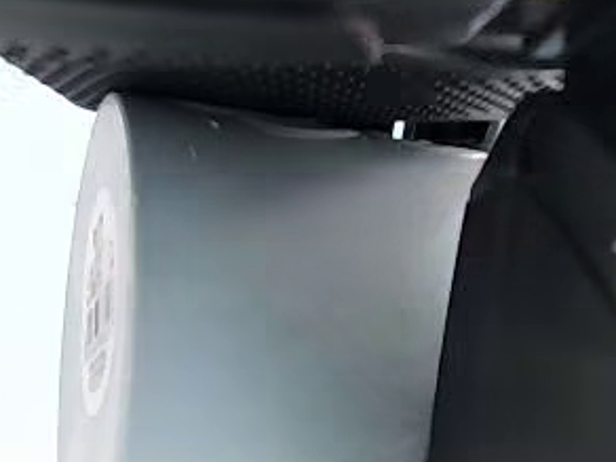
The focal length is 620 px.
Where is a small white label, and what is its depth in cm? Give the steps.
Pixel: (100, 252)
Edges: (97, 414), (102, 191)
Span in pixels = √((102 - 97)² + (414 - 191)²) = 223 px
Actual span ≈ 2.9 cm
Distance from the camera = focal length · actual span / span in pixels = 620 · 2.9 / 223 = 8.1 cm
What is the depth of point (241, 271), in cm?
7.1
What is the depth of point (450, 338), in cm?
6.8
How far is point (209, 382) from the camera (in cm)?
6.9
